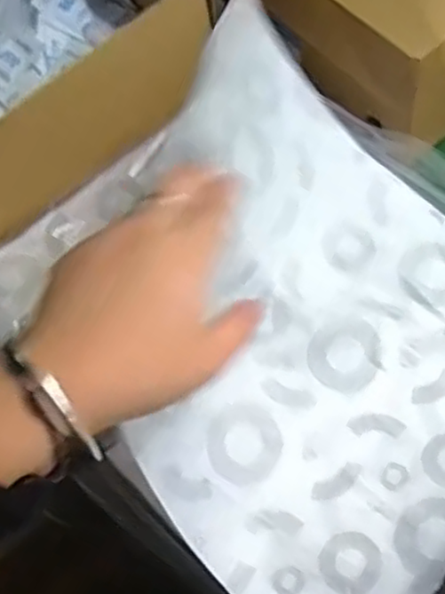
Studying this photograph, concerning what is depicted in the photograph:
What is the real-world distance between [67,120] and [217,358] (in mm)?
228

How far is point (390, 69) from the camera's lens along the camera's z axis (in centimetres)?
49.4

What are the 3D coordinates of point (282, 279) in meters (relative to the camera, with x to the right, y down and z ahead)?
(0.040, -0.010, 0.453)

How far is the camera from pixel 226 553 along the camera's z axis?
1.265 feet

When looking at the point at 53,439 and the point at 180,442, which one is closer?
the point at 53,439

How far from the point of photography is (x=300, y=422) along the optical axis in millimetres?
422

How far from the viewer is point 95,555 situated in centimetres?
79.7

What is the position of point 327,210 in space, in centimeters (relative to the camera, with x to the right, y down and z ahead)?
(7.1, -5.5, 47.2)

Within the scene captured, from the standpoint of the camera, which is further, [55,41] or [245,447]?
[55,41]

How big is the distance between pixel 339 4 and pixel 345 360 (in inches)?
9.34

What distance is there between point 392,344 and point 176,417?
0.147 m

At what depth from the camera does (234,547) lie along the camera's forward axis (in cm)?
38.8

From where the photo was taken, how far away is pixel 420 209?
0.480 meters

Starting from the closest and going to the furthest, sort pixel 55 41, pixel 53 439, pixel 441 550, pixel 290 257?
pixel 53 439 < pixel 441 550 < pixel 290 257 < pixel 55 41

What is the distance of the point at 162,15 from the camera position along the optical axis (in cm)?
47.3

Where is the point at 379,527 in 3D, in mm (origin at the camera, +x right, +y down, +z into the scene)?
(92, 137, 390)

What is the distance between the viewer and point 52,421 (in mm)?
276

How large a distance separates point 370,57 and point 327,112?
0.054 meters

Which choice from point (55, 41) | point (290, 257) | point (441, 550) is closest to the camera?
point (441, 550)

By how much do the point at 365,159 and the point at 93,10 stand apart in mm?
248

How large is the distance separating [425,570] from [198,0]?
38.0 centimetres

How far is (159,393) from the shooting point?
0.300 m

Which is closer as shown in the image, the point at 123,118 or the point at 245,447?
the point at 245,447
